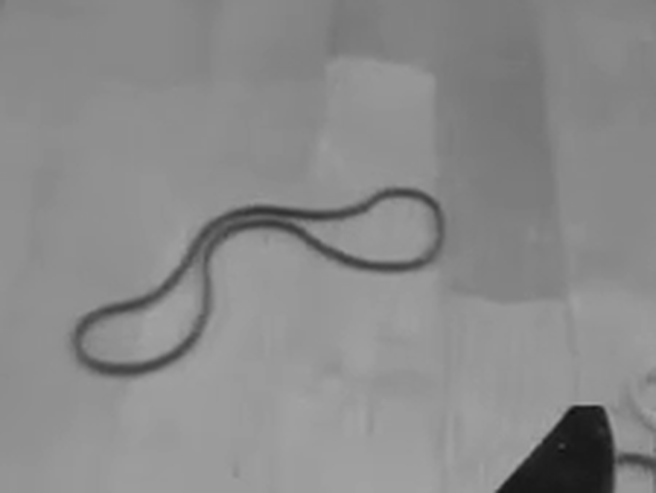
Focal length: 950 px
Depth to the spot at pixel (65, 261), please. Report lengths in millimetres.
343
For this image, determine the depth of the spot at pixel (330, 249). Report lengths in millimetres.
344
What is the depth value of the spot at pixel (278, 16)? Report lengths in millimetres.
437
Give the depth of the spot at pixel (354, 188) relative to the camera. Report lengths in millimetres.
364
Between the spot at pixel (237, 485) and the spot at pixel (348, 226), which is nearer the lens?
spot at pixel (237, 485)
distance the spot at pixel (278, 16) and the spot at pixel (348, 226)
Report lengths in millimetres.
131
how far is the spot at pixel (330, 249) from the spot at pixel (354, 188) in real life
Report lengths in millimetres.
32
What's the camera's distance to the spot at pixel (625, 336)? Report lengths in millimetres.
314
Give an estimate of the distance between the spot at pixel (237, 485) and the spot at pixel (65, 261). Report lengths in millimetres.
107
